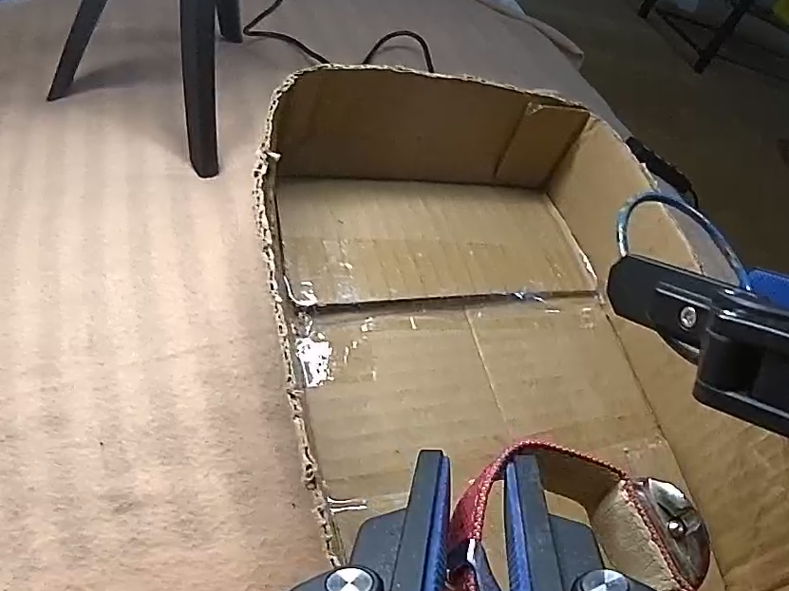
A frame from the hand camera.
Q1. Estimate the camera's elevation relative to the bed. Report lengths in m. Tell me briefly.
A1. The camera is 0.199m above the bed.

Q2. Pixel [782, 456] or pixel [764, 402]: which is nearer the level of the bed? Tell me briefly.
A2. Of pixel [782, 456] and pixel [764, 402], pixel [782, 456] is lower.

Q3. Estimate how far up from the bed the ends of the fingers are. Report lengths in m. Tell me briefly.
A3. The fingertips are 0.081m off the bed.

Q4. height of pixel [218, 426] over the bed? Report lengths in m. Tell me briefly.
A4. Measured up from the bed, pixel [218, 426] is at 0.000m.

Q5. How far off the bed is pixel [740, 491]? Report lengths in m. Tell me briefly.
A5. Relative to the bed, the height of pixel [740, 491] is 0.031m.

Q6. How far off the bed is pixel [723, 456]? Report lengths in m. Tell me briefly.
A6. Pixel [723, 456] is 0.029m above the bed.

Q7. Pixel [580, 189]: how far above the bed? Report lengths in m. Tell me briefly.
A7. Pixel [580, 189] is 0.029m above the bed.

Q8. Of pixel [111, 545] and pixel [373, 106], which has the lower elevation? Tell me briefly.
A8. Of pixel [111, 545] and pixel [373, 106], pixel [111, 545] is lower.

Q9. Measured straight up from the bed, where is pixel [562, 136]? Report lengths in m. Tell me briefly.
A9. Measured up from the bed, pixel [562, 136] is at 0.046m.

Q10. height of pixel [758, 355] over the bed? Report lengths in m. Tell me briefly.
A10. Pixel [758, 355] is 0.135m above the bed.

